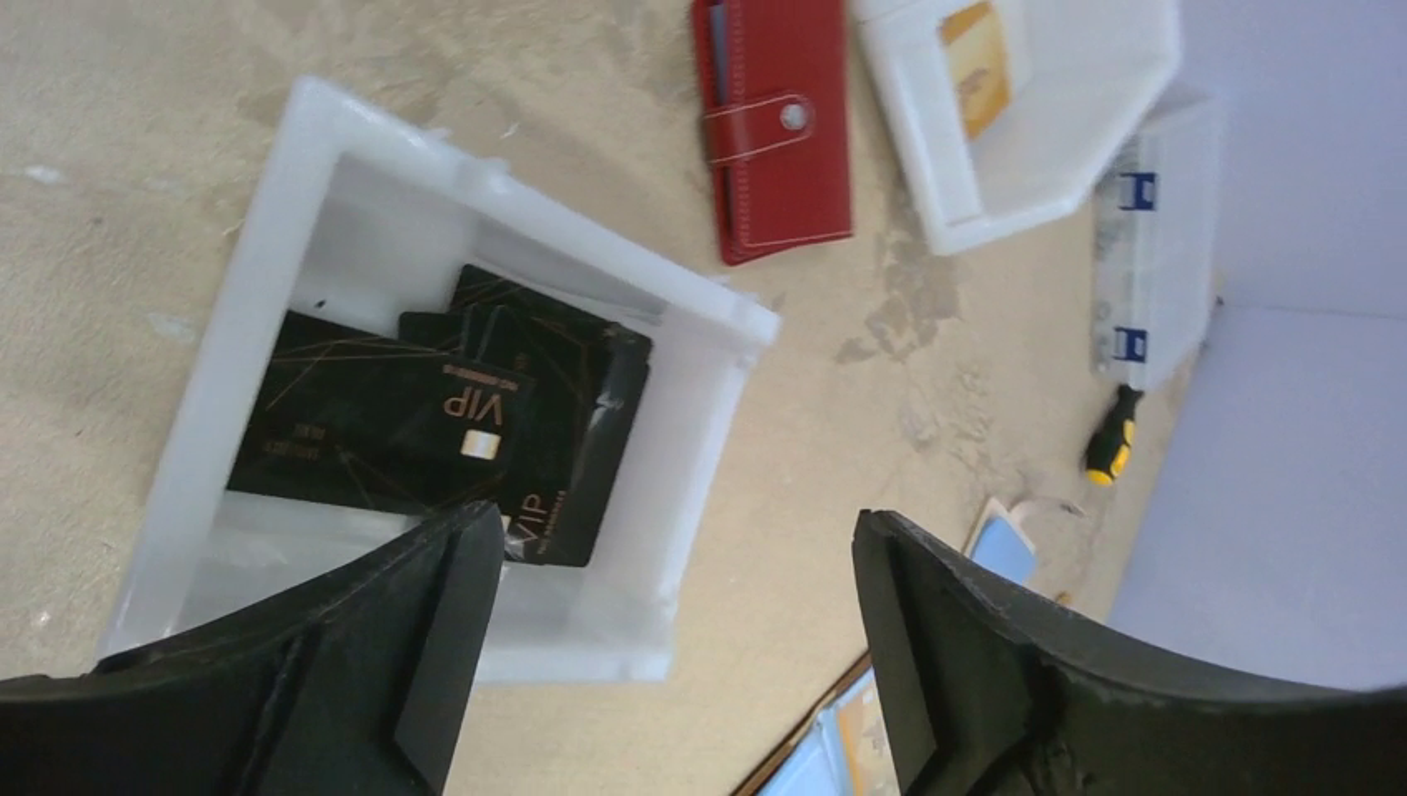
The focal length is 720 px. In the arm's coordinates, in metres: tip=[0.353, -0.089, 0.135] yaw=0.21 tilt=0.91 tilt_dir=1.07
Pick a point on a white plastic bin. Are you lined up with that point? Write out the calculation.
White plastic bin: pixel (379, 247)
Where the gripper would land if it went straight down: (456, 420)
Offset right in the picture ≈ -0.021 m
Offset up in the picture ≈ 0.056 m
Picture right, in the arm's axes = (cos(yaw), sin(yaw)) = (cos(0.21), sin(0.21)) = (0.978, 0.208)
Picture up, in the arm's axes = (-sin(yaw), cos(yaw)) = (-0.208, 0.978)
Move = offset right * picture right + offset up * picture up = -0.021 * (0.978, 0.208) + 0.056 * (-0.208, 0.978) = (-0.032, 0.050) m
New position = tip + move = (0.353, -0.089) + (-0.032, 0.050) = (0.321, -0.039) m
Distance to move = sqrt((-0.032)^2 + 0.050^2) = 0.059 m
Lined up (within 0.02 m)? 0.059 >= 0.02, so no
